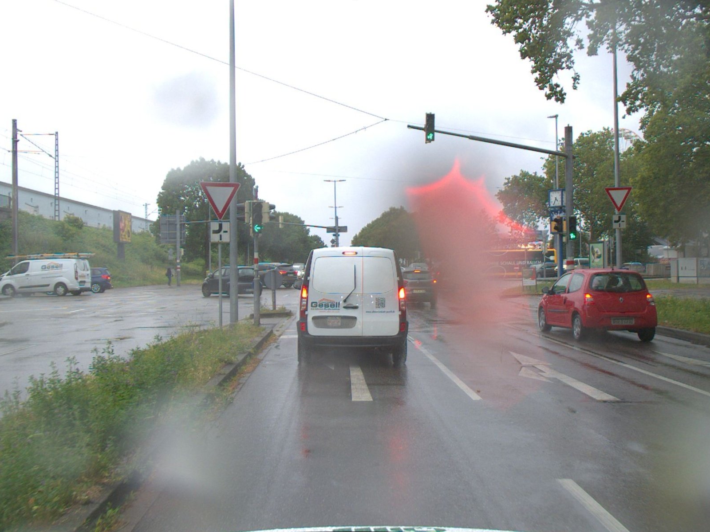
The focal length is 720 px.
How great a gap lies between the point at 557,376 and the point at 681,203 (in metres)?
39.0

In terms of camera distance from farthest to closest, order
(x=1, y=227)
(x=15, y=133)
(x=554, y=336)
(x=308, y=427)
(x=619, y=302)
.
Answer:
(x=1, y=227), (x=15, y=133), (x=554, y=336), (x=619, y=302), (x=308, y=427)

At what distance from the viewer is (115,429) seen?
4.93 metres

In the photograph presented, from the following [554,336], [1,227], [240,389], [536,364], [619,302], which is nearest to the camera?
[240,389]

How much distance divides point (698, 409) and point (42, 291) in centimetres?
3734

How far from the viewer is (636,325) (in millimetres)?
14292

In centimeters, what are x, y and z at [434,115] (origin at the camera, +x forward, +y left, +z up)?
(2242, -250, 448)

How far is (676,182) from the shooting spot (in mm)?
44759

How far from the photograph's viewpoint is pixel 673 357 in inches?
474

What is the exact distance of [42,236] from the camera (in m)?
57.4

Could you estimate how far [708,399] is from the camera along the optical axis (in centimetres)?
841

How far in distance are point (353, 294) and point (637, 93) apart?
1250 cm

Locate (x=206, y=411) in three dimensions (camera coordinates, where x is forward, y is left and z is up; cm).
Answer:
(627, 130, -121)

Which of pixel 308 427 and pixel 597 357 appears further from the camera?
pixel 597 357

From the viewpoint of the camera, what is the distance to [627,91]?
19.3 metres

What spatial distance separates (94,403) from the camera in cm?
544

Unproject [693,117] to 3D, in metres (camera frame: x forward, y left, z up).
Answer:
(43.13, -20.34, 8.53)

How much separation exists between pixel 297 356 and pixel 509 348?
4.73 meters

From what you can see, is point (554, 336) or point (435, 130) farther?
point (435, 130)

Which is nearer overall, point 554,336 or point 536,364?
point 536,364

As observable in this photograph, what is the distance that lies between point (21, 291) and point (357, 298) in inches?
1329

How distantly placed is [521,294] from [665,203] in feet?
58.3

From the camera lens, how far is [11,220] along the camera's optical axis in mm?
58903
